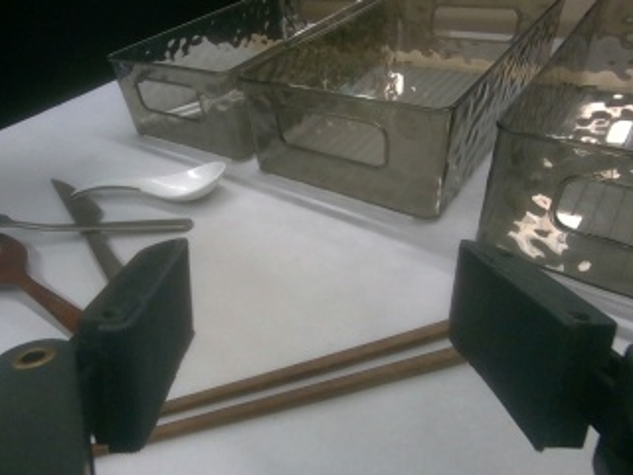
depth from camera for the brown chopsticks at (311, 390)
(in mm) It's 194 mm away.
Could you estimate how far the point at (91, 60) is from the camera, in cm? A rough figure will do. Roughly 57 cm.
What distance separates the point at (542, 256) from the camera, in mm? About 233 mm from the camera.
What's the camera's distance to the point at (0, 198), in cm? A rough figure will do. About 35 cm from the camera.
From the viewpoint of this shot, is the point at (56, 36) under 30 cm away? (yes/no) No
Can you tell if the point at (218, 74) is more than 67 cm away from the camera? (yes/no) No
